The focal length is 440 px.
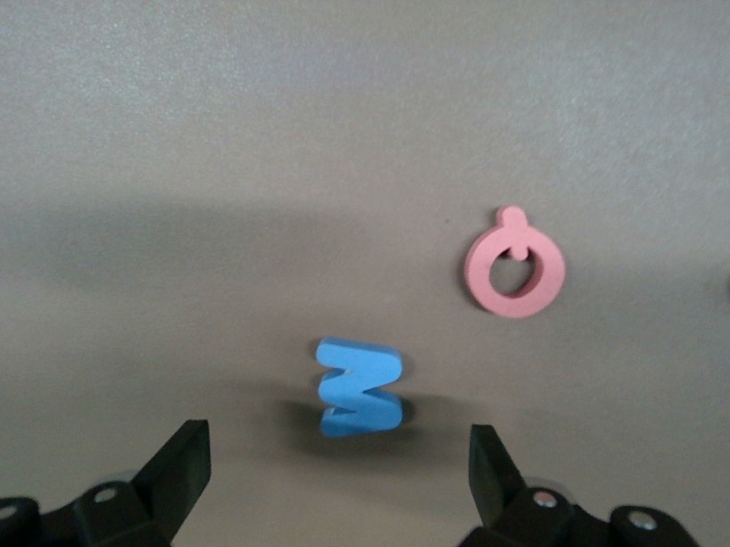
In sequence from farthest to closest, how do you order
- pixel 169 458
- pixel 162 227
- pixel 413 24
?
pixel 162 227 → pixel 413 24 → pixel 169 458

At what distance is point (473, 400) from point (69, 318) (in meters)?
0.162

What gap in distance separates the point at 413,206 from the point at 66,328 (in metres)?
0.144

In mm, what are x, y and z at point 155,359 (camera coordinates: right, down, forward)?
(-84, 32, 174)

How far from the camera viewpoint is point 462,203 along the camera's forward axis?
15.4 cm

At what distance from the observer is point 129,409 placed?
0.180 metres

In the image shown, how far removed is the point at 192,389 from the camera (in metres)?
0.176

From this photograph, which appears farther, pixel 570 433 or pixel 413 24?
pixel 570 433

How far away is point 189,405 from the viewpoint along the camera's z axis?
0.583 ft

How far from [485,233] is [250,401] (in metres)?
0.111

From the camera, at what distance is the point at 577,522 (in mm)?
101

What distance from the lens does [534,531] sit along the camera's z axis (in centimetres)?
9.3

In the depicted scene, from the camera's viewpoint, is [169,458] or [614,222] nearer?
[169,458]

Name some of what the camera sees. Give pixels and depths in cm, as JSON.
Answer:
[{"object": "blue zigzag letter", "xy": [359, 388], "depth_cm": 16.5}]

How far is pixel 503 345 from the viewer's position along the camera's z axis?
164 millimetres

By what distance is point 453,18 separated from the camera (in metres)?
0.141

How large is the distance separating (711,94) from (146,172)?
19.2cm

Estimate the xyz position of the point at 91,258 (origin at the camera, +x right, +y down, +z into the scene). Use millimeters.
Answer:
(-105, -8, 167)
